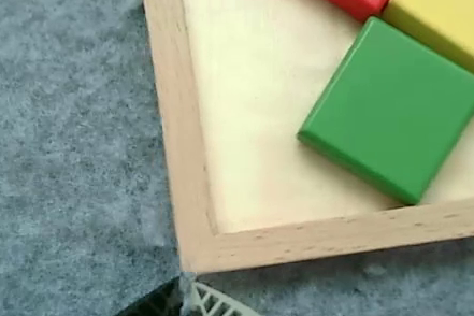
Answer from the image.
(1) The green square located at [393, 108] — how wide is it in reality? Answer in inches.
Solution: 1.3
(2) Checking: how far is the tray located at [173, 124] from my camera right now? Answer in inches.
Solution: 5.1
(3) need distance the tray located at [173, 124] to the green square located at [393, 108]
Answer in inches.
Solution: 2.2
